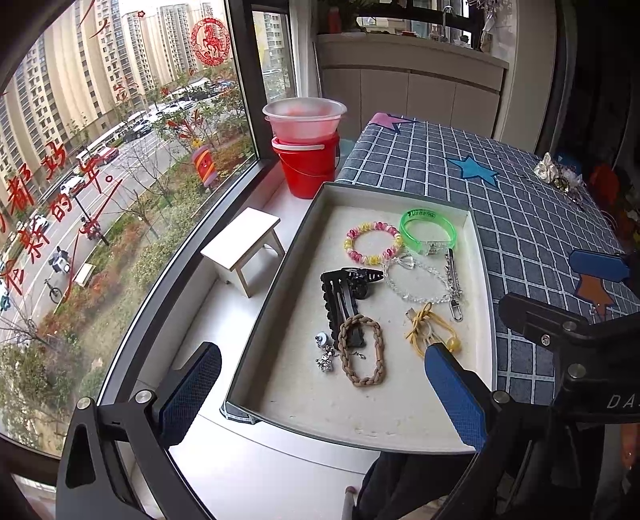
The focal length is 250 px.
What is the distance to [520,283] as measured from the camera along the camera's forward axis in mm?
241

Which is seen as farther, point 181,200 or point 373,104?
point 373,104

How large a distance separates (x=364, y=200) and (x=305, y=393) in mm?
250

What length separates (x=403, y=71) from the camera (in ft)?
3.282

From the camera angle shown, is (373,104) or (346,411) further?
(373,104)

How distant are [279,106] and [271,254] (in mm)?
764

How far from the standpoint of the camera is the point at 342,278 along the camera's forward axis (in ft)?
0.793

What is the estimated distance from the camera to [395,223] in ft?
1.007

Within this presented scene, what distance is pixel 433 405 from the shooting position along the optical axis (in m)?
0.173

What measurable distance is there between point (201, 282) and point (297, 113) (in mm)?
960

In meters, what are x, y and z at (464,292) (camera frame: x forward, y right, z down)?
(0.238, 0.154, 0.021)

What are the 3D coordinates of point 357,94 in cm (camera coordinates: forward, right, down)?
(120.5, 20.9, -108.8)

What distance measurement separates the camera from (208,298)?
3.018ft

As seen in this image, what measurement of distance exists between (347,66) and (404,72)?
0.332 meters

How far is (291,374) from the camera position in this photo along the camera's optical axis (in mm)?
201

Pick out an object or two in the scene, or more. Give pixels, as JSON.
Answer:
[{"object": "window", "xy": [120, 180]}]

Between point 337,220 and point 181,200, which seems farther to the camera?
point 181,200

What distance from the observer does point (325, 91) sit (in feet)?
4.015
